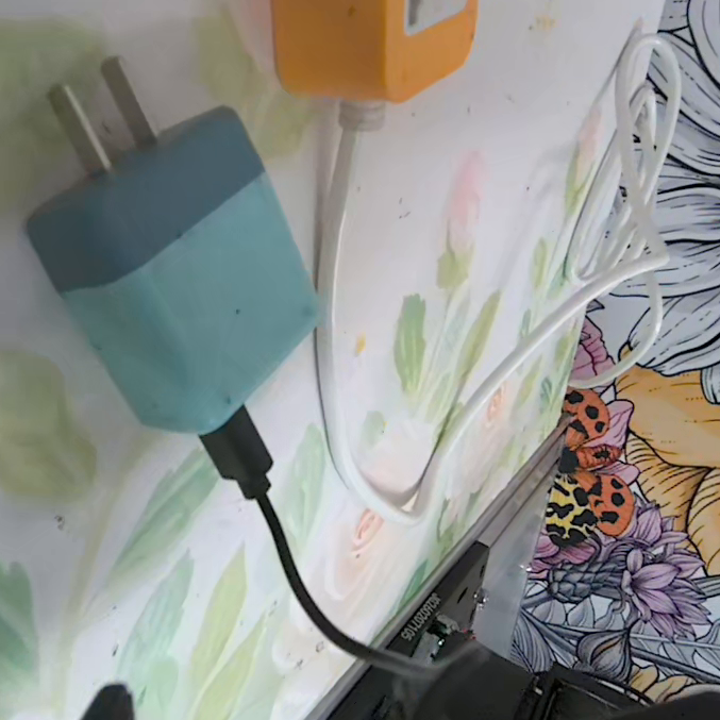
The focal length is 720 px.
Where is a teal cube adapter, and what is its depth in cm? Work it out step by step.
Pixel: (176, 268)
Edges: (62, 296), (271, 187)
Size in the image = √((271 − 62)² + (296 − 187)²) = 236 px
True size ≈ 4.6 cm
Depth = focal length × true size ÷ size in the image = 720 × 4.6 ÷ 236 = 14.0 cm
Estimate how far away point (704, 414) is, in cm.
59.1
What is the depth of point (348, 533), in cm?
29.1
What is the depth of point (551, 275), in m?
0.44
